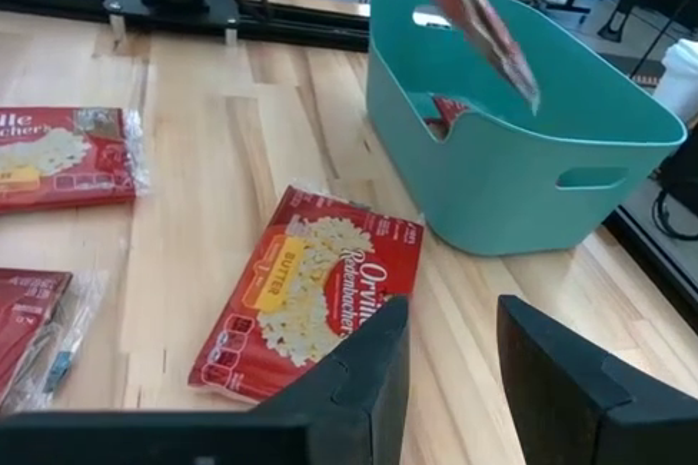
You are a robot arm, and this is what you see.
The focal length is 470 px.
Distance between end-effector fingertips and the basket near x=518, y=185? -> Around 20.3 cm
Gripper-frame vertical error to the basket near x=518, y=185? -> Down 2.0 cm
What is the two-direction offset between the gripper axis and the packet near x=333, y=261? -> Left 6.3 cm, down 6.6 cm
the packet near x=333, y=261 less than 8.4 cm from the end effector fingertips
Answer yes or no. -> No
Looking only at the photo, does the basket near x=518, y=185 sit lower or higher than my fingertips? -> Higher
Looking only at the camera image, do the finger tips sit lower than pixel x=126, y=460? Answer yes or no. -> No
